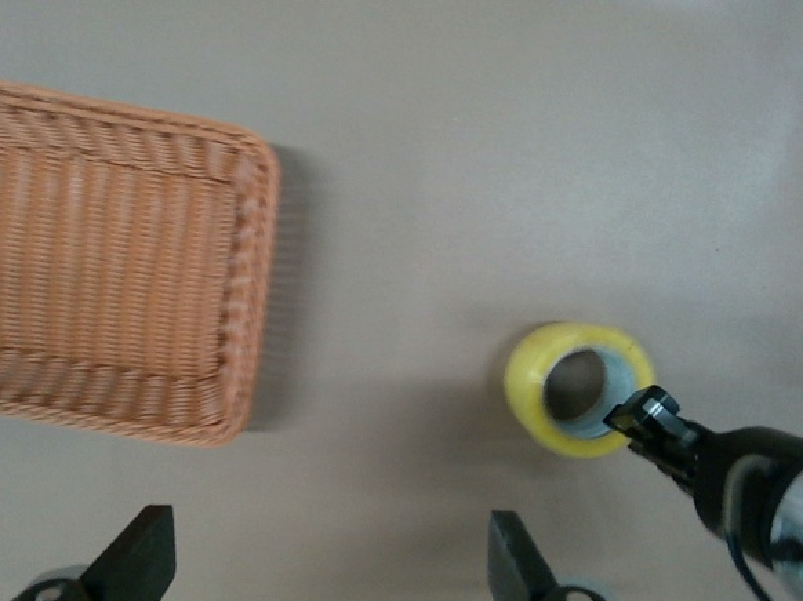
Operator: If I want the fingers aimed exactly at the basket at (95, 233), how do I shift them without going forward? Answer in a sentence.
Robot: I'd say 21.8 centimeters left and 12.4 centimeters up.
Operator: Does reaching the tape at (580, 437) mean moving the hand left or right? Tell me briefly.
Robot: Confirmed: right.
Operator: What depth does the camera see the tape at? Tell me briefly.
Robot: 45.2 centimeters or so.
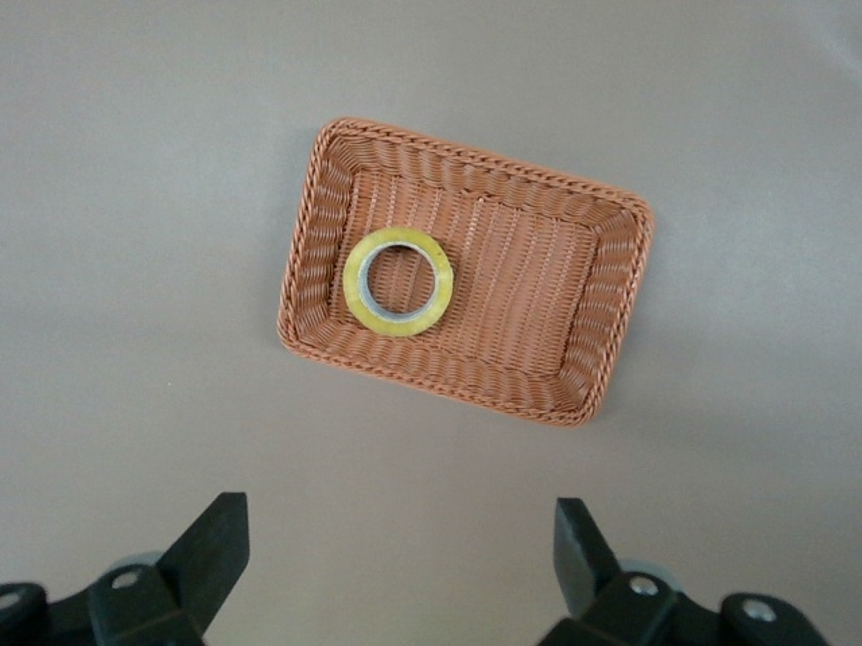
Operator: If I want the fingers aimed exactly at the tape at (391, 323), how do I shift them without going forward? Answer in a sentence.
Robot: I'd say 3.6 centimeters left and 3.4 centimeters up.
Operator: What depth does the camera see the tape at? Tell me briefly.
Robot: 53.8 centimeters or so.
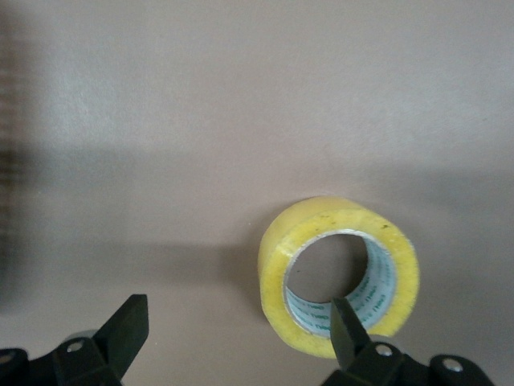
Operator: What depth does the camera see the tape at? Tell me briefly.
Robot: 23.0 centimeters or so.
